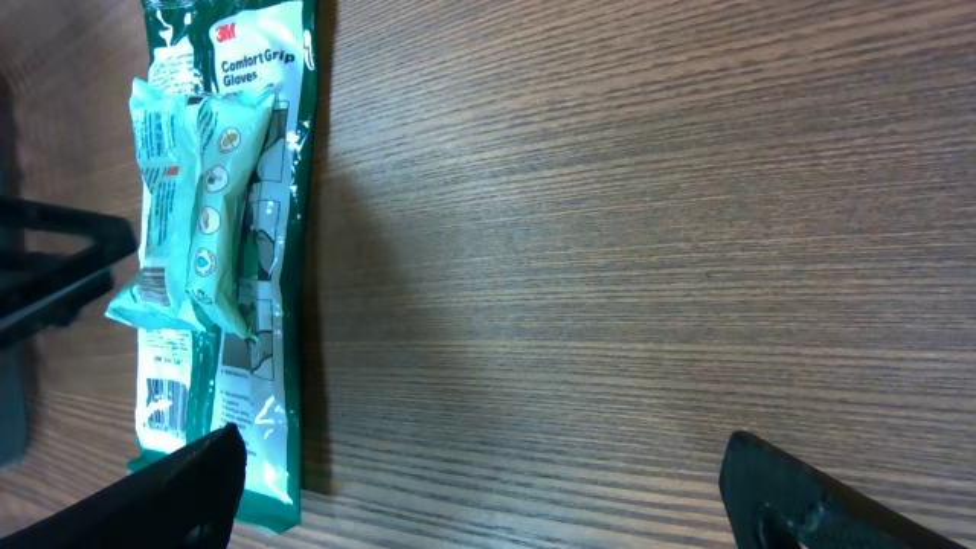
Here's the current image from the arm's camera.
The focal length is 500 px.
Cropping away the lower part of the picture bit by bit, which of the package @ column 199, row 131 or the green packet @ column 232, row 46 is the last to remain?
The green packet

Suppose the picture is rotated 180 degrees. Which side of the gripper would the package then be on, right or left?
Right

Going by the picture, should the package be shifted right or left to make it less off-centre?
Right

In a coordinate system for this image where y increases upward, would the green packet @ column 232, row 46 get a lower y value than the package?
No

